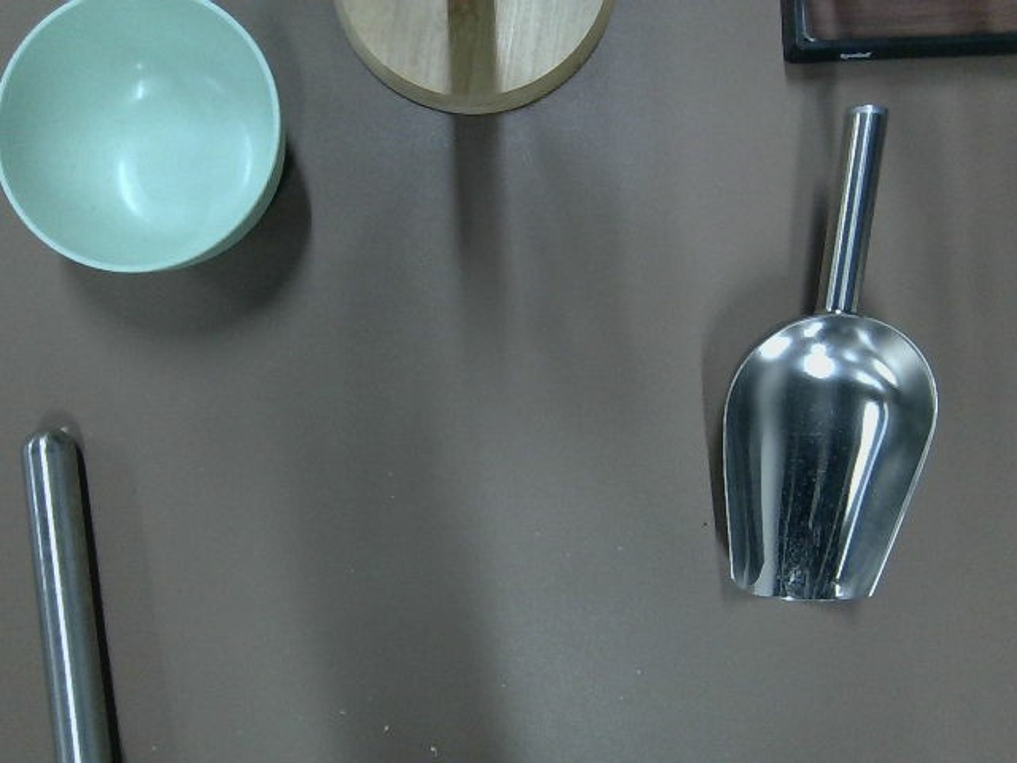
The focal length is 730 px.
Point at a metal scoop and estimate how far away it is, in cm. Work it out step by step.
Pixel: (831, 401)
Edge pixels: (772, 334), (936, 393)
Span in the image = √((936 − 772)² + (393 − 334)²) = 174 px
Real span ≈ 7.9 cm
Depth = focal length × real span ÷ span in the image = 730 × 7.9 ÷ 174 = 33.1 cm
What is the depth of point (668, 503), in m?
0.379
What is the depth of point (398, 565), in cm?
38.2
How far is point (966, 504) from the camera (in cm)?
37.4
